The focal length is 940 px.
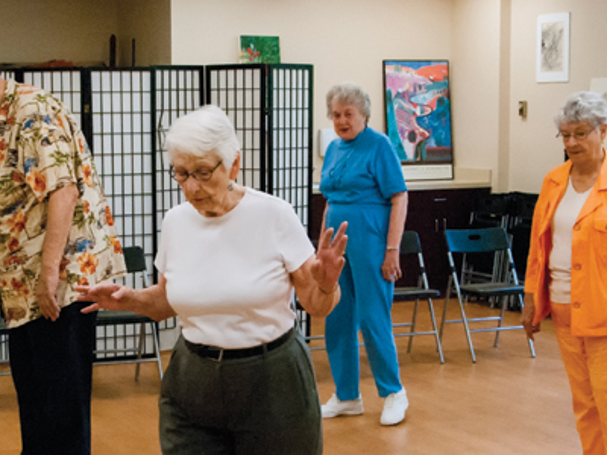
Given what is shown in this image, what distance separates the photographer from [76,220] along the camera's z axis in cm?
317

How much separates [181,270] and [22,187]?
3.38ft

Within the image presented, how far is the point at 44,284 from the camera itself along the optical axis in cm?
303

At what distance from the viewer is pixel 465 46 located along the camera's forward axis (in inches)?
361

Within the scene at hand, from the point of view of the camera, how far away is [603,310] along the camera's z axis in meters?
3.14

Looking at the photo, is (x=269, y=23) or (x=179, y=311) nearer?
(x=179, y=311)

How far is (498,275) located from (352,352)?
348cm

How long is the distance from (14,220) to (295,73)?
340cm

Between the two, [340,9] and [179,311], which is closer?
[179,311]

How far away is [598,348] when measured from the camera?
3178mm

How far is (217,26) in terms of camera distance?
8.45 metres

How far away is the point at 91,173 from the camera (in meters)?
3.30

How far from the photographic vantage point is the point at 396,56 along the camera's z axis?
9168 mm

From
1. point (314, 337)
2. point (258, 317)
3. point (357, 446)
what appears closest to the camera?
point (258, 317)

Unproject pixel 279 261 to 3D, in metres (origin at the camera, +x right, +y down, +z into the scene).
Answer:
(-0.06, 0.08, 2.32)

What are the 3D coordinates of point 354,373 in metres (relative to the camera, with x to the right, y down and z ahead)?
(0.26, 0.76, 4.87)

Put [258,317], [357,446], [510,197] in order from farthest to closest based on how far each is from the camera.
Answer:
1. [510,197]
2. [357,446]
3. [258,317]

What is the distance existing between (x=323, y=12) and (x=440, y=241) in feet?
7.93

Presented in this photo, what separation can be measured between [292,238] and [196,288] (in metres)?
0.27

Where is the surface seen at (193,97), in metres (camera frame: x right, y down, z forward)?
(-0.74, -0.87, 6.30)

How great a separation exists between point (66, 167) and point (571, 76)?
583 centimetres

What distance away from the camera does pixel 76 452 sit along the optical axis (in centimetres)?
322

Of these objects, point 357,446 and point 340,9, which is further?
point 340,9
